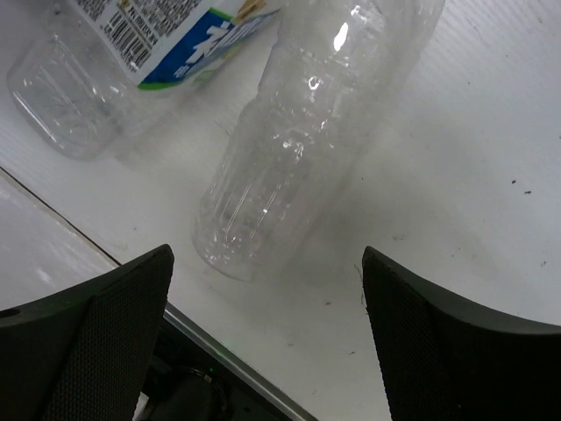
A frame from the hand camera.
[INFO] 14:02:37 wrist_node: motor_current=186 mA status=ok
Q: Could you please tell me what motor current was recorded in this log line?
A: The recorded motor current was 186 mA.
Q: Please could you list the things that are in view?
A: I can see two clear plastic bottles, one with a printed label, a pale surface and two dark gripper fingers.
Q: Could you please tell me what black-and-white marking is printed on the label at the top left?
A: A barcode of parallel stripes
Q: Would you say the spot at pixel <398, 299> lies more than 5.7 centimetres from where the camera is?
A: Yes.
Q: Tell me the distance from the viewpoint to the point near <131, 53>. I need it in centimeters.
A: 15.1
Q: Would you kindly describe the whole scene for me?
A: Two clear plastic bottles lie on a pale, slightly marked surface, one of them with a colourful label. Two dark gripper fingers reach in from the bottom corners of the view. Beyond the edge of the surface, at the lower left, there is a darker area.
